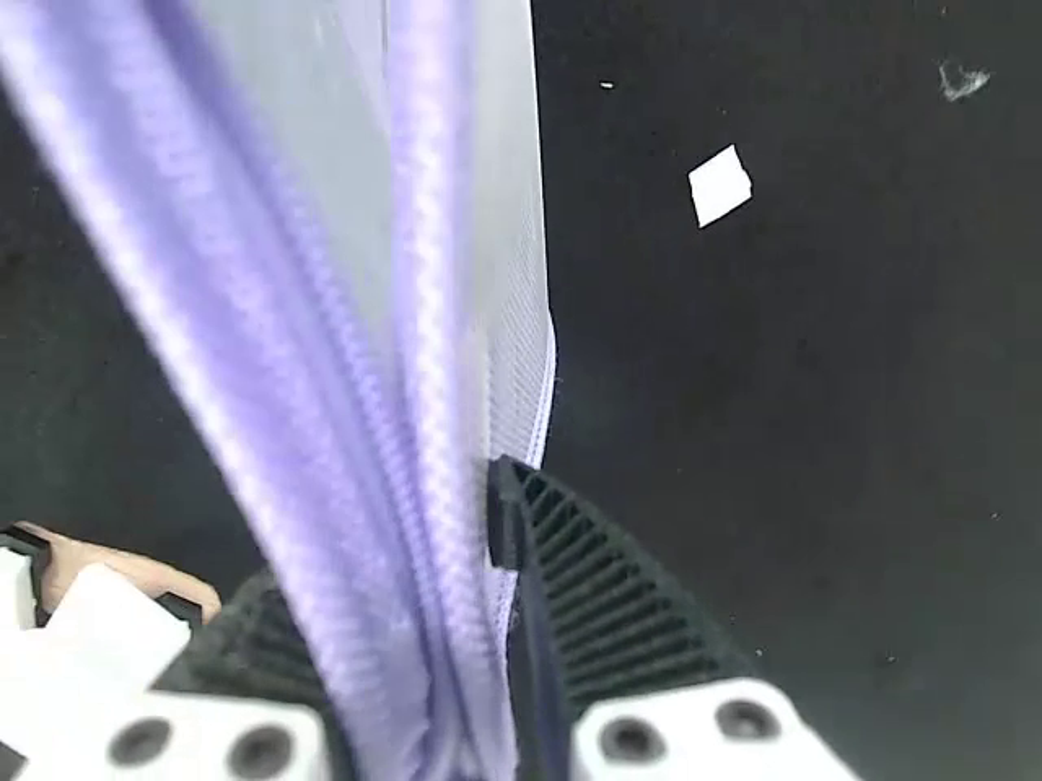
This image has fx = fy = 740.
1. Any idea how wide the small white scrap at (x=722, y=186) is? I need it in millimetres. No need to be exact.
Around 22 mm, I'd say.
